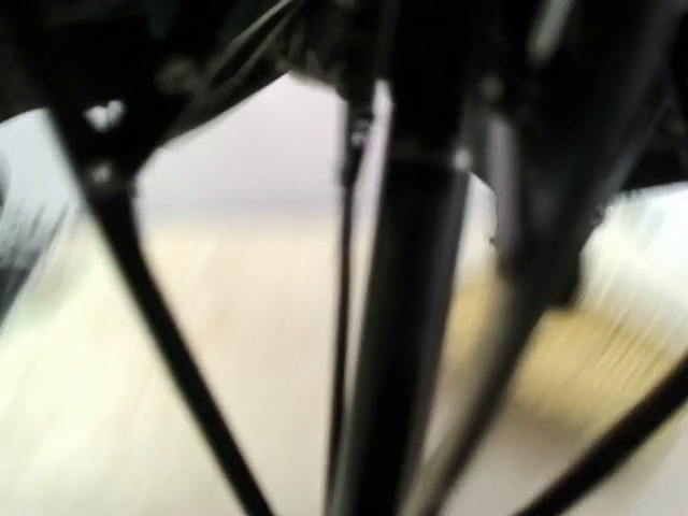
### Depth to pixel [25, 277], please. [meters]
0.489 meters

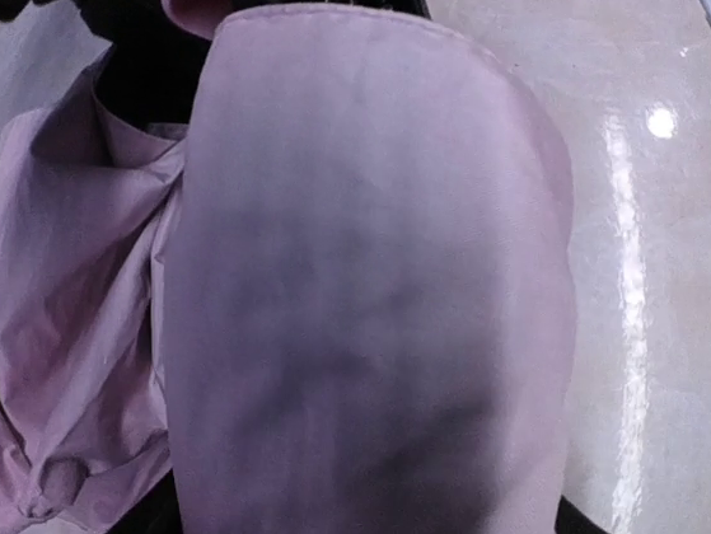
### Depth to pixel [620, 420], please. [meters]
0.091 meters

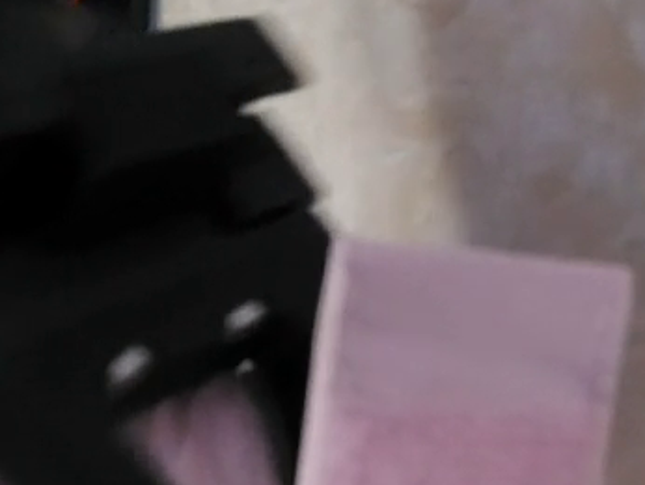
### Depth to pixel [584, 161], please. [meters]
0.218 meters

